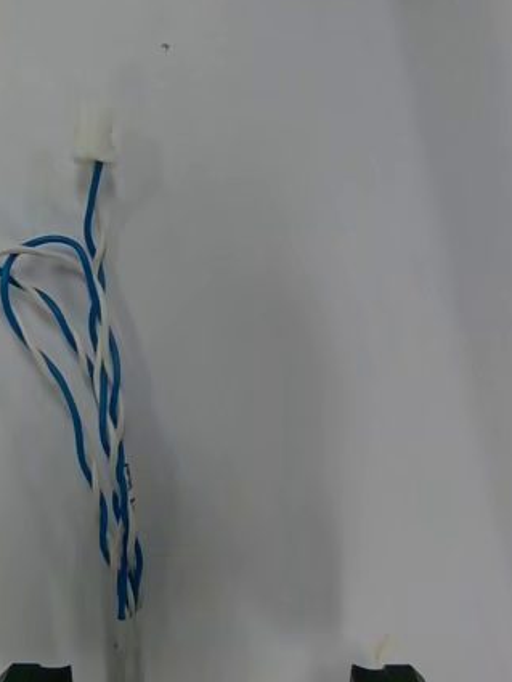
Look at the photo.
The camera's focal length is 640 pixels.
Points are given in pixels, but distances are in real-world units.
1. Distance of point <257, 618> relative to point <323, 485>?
2.8 cm.
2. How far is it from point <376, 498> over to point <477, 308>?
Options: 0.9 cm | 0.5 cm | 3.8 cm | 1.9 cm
3.8 cm
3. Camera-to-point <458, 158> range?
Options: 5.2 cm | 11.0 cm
11.0 cm
